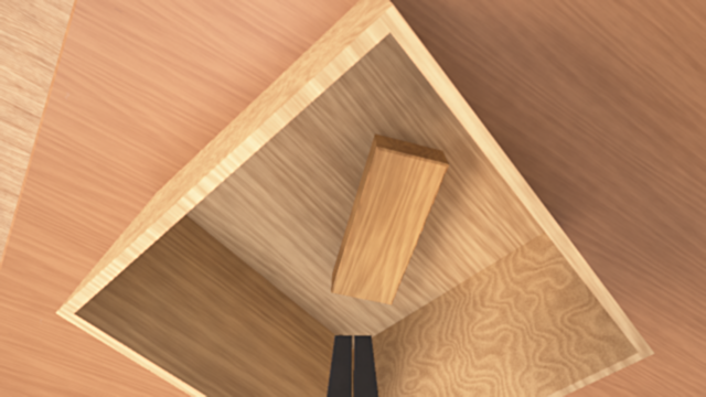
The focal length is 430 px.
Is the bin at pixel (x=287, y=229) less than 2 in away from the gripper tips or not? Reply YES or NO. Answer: NO
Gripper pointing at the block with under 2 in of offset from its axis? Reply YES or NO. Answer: YES
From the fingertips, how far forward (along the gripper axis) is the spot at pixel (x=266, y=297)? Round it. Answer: 3 in
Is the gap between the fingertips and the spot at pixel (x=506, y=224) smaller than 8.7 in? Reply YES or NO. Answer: YES
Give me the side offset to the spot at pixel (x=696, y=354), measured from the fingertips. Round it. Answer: Right: 9 in
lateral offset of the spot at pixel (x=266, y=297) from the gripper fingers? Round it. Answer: Left: 2 in
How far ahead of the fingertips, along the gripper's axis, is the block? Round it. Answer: 3 in
